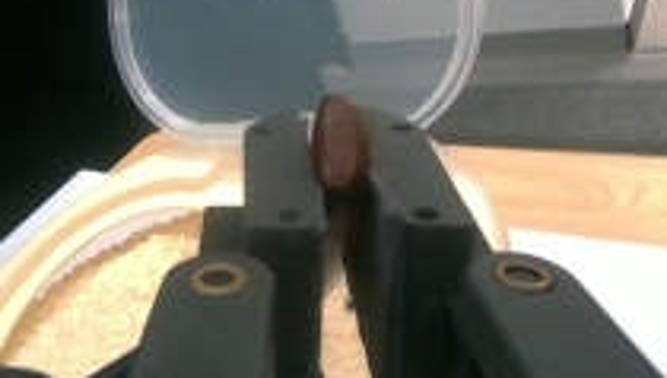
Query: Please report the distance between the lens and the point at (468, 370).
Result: 0.076 m.
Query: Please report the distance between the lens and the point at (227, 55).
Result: 0.264 m.
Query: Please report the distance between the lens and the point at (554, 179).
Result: 0.477 m.
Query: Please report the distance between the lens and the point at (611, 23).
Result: 1.817 m.
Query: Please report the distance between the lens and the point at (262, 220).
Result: 0.081 m.
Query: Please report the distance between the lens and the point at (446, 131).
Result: 1.731 m.
